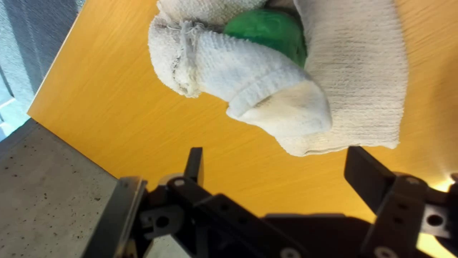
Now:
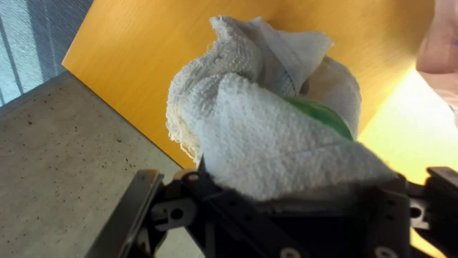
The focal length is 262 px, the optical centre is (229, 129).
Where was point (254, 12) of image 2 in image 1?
hidden
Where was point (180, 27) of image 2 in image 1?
[164, 102]
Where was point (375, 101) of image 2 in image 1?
hidden
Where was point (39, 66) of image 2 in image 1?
[19, 48]
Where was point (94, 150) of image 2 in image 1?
[67, 219]
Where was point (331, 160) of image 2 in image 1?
moved
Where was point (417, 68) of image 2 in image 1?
out of view
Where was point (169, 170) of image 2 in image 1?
hidden
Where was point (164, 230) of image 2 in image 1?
on the gripper
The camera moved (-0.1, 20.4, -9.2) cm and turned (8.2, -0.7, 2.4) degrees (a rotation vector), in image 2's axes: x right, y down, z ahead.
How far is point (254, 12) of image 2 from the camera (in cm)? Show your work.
Match in image 1: hidden, so can't triangulate
Depth ≈ 42.8 cm
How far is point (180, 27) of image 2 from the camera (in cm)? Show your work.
Match in image 1: (164, 102)
Lens distortion: small
Corrected for the turn = (164, 102) rotated by (-8.2, 0.7, -2.4) degrees = (167, 142)
Disparity in y = 142 − 27 = 115 px
Pixels from centre = 142 − 129 = 13 px
Depth = (focal length × move down − pixels from centre × move ahead) / disparity = (262 × 20.4 − 13 × (-9.2)) / 115 = (5344.8 − (-119.6)) / 115 = 5464.4 / 115 = 47.5 cm
